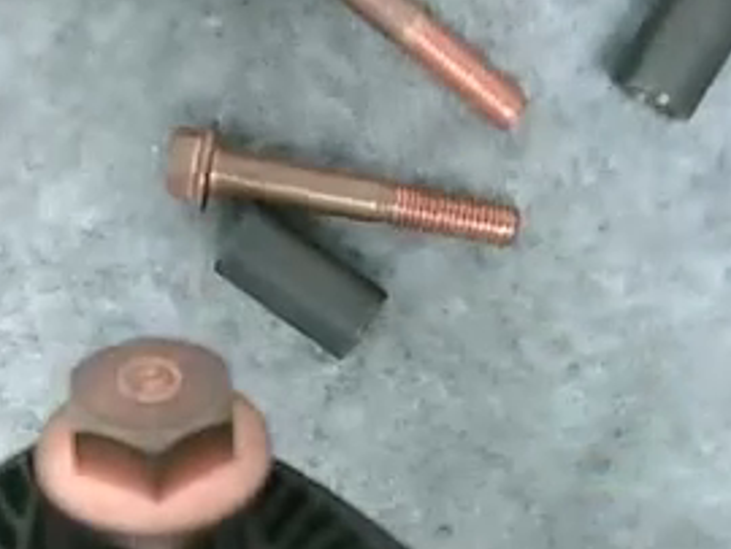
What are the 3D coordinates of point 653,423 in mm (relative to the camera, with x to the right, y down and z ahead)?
(60, 31, 269)

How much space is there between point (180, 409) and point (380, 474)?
159 mm

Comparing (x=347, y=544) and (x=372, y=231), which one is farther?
(x=372, y=231)

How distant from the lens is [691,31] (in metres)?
0.247

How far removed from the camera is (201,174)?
9.97 inches

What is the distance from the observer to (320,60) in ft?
0.867

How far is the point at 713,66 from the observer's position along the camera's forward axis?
0.249 m

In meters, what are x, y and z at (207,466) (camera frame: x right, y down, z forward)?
(-0.015, 0.018, 0.117)

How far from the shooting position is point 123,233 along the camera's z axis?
270 millimetres

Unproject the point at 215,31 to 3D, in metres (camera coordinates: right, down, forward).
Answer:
(-0.033, -0.053, 0.264)

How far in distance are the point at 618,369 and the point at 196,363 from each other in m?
0.161

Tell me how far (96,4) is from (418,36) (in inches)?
2.82

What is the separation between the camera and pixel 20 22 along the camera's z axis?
0.266 m

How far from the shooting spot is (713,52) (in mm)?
248

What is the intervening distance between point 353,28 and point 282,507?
16.4 cm

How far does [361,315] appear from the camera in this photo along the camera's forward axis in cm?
25.4

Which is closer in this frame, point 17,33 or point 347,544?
point 347,544

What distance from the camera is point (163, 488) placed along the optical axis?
114 mm

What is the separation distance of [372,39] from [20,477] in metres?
0.165
